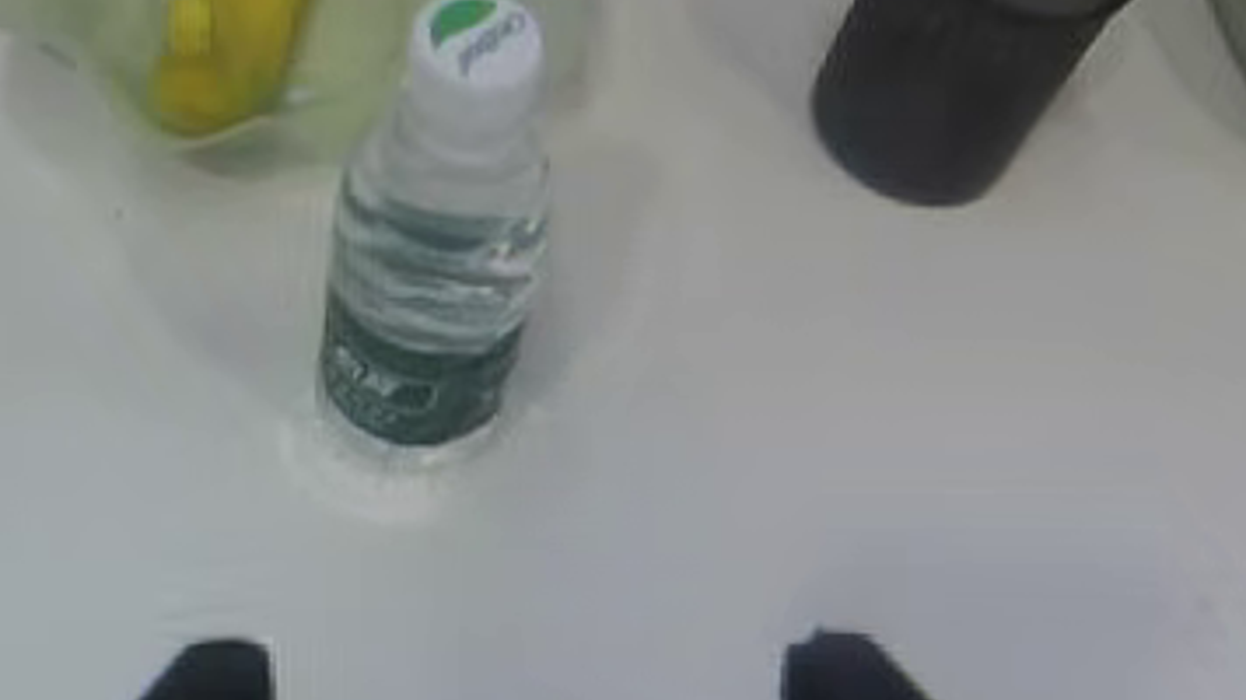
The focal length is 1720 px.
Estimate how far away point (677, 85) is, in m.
0.650
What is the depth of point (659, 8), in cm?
67.0
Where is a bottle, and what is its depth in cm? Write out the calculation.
Location: (446, 190)
Edge pixels: (336, 210), (545, 235)
Span in pixels = √((545 − 336)² + (235 − 210)²) = 210 px
Real span ≈ 5.7 cm
Distance = focal length × real span / span in pixels = 1720 × 5.7 / 210 = 46.7 cm
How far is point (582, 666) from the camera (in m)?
0.520
